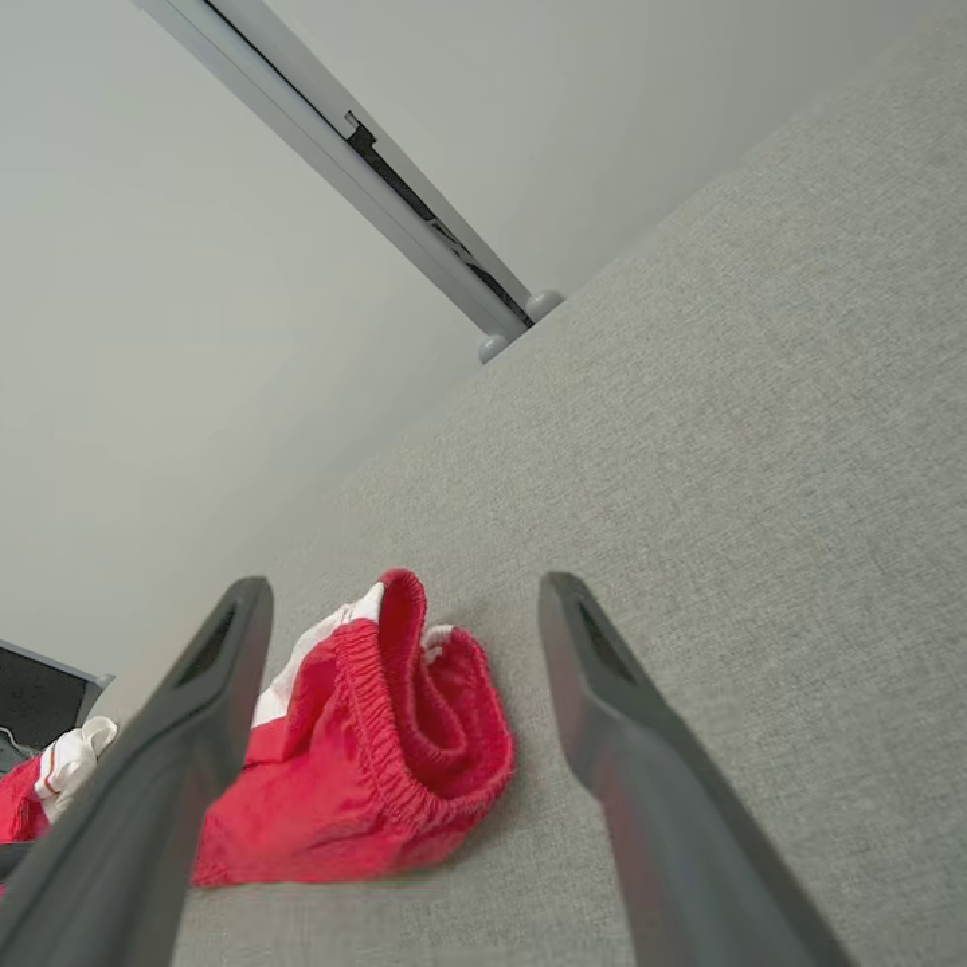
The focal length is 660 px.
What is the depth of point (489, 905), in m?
0.230
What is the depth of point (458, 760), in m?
0.250
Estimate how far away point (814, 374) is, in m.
0.247
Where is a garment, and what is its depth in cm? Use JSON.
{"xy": [372, 766], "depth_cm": 23.2}
